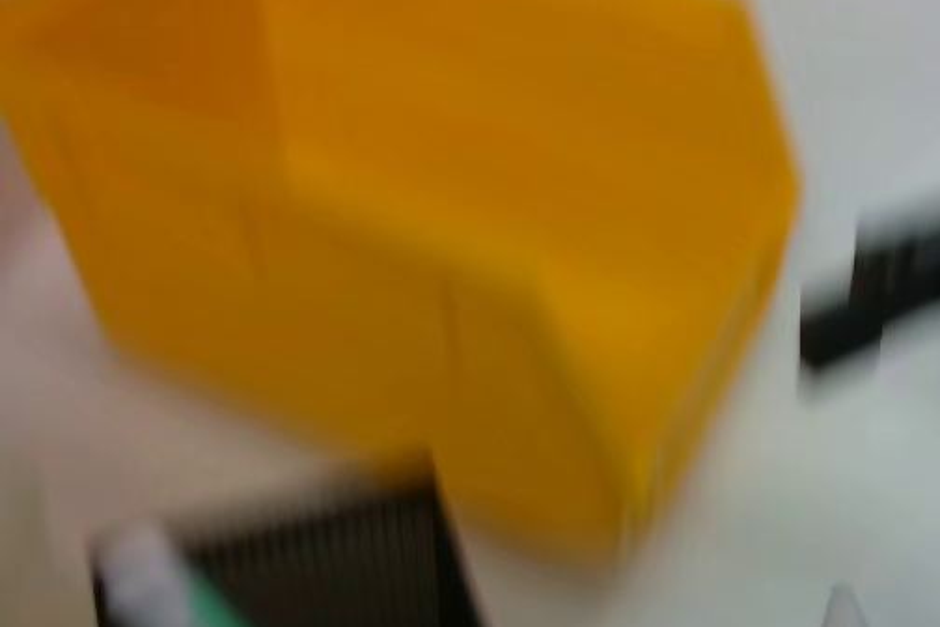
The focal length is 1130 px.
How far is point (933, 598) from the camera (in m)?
0.35
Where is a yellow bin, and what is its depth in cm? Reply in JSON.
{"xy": [470, 219], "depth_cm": 45.0}
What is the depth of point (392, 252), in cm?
28.5
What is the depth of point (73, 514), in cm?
35.6
